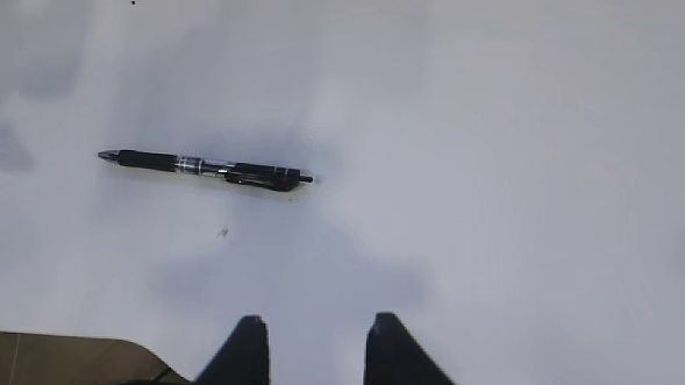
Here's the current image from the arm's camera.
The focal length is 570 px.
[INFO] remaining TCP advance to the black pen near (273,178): 25.0 cm
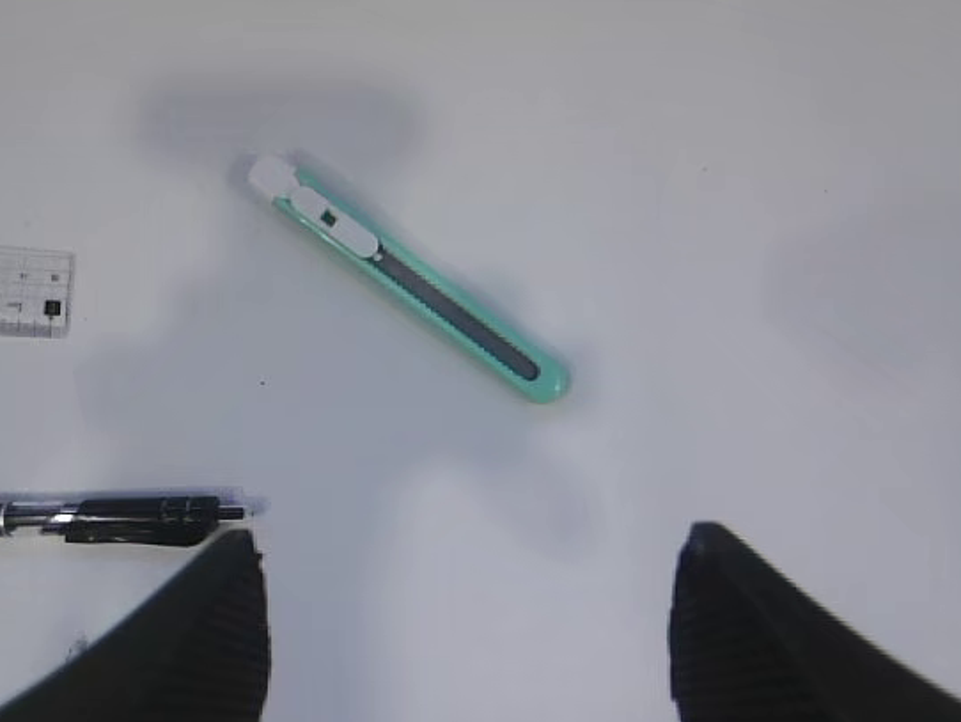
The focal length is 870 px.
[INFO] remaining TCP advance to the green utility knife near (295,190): 19.2 cm
